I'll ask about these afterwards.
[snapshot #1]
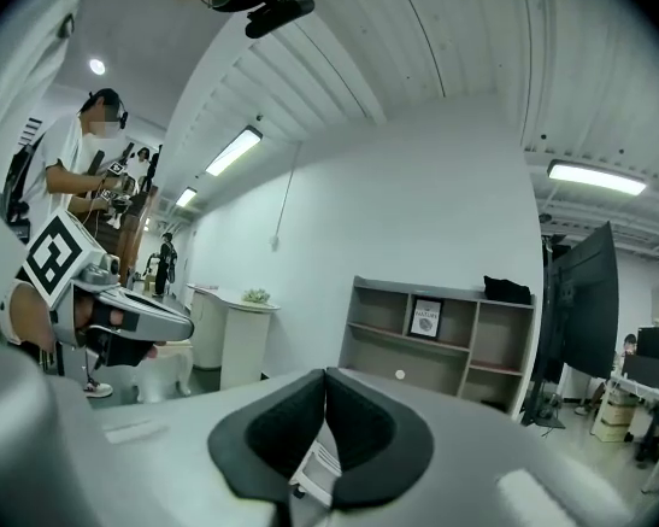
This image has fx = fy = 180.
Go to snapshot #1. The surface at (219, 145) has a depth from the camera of 2.14 metres.
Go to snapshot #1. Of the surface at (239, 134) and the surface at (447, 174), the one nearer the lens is the surface at (447, 174).
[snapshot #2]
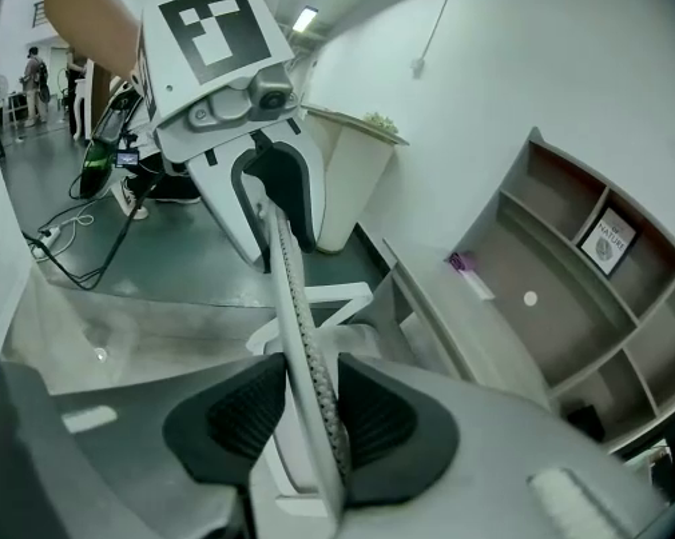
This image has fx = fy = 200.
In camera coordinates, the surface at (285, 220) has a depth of 0.17 metres.
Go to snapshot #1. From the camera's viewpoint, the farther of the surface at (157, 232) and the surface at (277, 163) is the surface at (157, 232).
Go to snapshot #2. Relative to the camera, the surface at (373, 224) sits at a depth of 1.45 metres.
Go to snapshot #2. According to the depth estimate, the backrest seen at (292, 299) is 0.12 metres from the camera.
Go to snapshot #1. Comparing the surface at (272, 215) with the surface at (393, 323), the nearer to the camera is the surface at (393, 323).
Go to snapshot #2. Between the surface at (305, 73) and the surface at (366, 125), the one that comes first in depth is the surface at (366, 125).
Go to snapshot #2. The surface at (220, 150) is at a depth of 0.10 metres.
